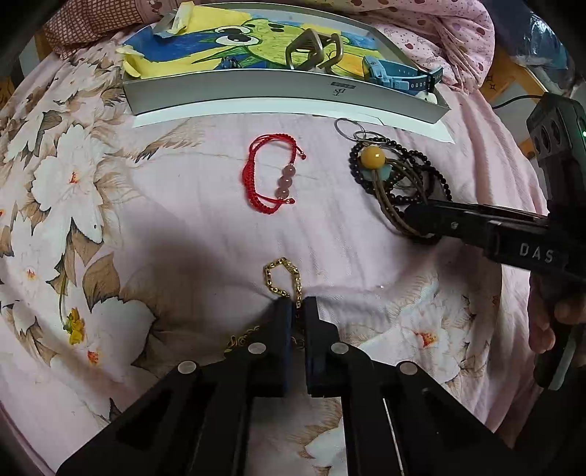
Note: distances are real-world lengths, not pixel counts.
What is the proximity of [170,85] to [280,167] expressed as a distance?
110 mm

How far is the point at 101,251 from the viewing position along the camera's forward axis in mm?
92

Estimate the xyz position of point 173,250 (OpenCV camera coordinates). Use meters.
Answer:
(-0.062, 0.002, 0.104)

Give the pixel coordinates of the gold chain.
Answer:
(282, 276)

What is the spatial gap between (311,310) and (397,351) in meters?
0.07

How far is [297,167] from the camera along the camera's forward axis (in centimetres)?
14.2

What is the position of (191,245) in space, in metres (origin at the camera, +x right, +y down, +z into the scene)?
(-0.053, 0.000, 0.108)

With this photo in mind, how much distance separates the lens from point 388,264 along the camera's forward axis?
0.14 meters

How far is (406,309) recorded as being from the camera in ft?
0.40

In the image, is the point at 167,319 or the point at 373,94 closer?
the point at 167,319

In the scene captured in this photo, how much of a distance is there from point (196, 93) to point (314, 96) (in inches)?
3.96

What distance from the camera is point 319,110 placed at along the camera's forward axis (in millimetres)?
169

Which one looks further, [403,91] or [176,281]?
[403,91]

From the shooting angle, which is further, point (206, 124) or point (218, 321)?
point (206, 124)

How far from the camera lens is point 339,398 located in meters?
0.10

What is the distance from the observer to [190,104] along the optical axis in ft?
0.46

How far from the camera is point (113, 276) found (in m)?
0.09

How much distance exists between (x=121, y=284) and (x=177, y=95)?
0.467ft
